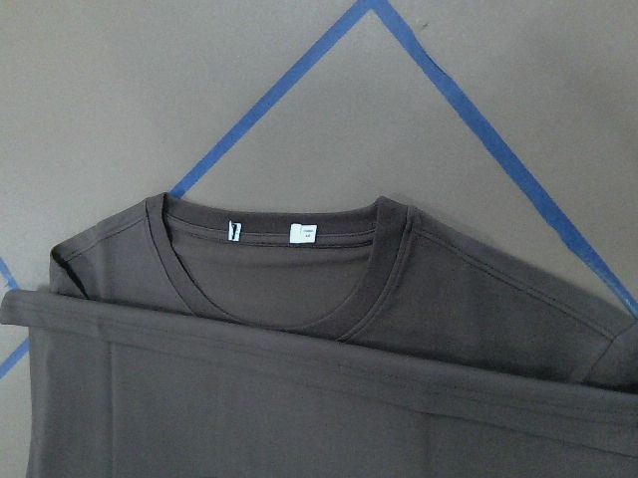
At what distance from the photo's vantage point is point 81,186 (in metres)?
0.386

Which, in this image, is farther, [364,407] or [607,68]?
[364,407]

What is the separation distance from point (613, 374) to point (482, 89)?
17.6cm

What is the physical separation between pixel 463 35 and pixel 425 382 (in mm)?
213

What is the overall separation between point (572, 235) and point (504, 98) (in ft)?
0.284

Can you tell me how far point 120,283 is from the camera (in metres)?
0.377

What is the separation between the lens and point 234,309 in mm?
340

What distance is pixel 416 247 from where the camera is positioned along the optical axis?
0.288m

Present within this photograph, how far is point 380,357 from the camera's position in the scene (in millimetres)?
301

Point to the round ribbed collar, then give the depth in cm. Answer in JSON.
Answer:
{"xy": [371, 289], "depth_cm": 30.1}

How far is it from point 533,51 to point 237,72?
191mm

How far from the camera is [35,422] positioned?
0.425 m

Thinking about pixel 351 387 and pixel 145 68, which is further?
pixel 145 68

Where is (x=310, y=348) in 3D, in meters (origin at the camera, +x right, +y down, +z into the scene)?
(-0.007, 0.076, 0.318)

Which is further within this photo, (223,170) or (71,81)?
(71,81)

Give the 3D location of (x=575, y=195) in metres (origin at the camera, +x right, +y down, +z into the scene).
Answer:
(0.141, -0.023, 0.254)

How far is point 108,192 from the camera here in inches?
14.79

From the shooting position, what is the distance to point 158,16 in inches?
13.67
